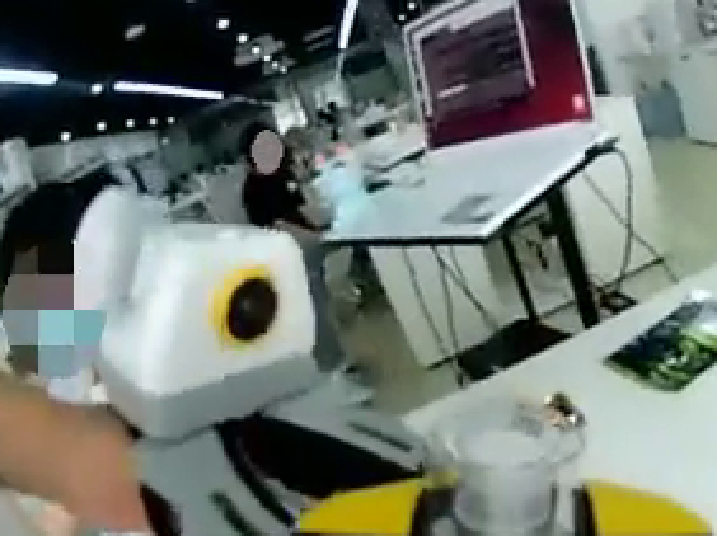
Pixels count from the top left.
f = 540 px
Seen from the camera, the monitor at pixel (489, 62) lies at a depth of 71.2 cm.
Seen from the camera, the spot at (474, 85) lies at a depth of 75.4 cm.
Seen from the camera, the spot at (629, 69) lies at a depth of 393.4 cm.
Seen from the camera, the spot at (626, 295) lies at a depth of 200.7 cm.
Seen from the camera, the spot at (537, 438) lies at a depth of 9.2 cm.
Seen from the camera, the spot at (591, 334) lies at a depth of 56.1 cm.
